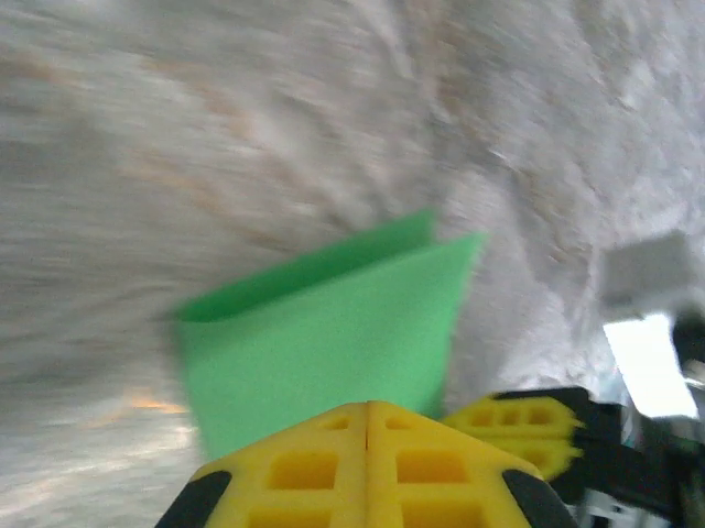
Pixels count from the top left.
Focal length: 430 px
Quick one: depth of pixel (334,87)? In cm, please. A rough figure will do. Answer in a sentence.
Relative to the camera, pixel (334,87) sits at a depth of 12 cm.
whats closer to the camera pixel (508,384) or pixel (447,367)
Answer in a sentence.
Out of pixel (508,384) and pixel (447,367), closest to the camera is pixel (447,367).
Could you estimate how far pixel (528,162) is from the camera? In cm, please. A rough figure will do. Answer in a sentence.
The camera sees pixel (528,162) at a depth of 20 cm.
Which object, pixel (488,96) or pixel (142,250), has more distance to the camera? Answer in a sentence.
Of pixel (488,96) and pixel (142,250), the more distant from the viewpoint is pixel (488,96).
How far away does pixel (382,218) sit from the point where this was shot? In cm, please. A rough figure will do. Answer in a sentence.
The depth of pixel (382,218) is 14 cm.
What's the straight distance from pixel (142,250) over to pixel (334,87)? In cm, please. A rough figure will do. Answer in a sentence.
The distance separating pixel (142,250) and pixel (334,87) is roughly 7 cm.
